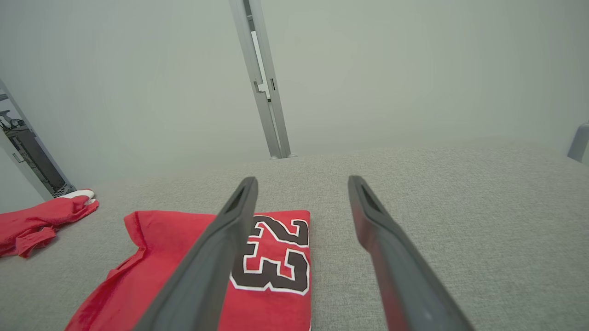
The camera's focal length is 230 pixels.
**Question:** How far is pixel (291, 30) from where the picture was taken?
[1] 25.1 inches
[2] 45.0 inches
**Answer:** 1

**Question:** Nearer to camera: pixel (78, 121), or pixel (382, 121)?
[1] pixel (78, 121)
[2] pixel (382, 121)
**Answer:** 2

**Question:** What depth would a depth sensor at the camera report for pixel (258, 285)?
[1] 13.2 inches
[2] 7.7 inches
**Answer:** 2

**Question:** Is pixel (296, 57) farther from the camera than pixel (140, 286)?
[1] Yes
[2] No
**Answer:** 1

**Question:** So how far away from us is pixel (181, 299) in this picture?
[1] 3.4 inches
[2] 2.2 inches
**Answer:** 2

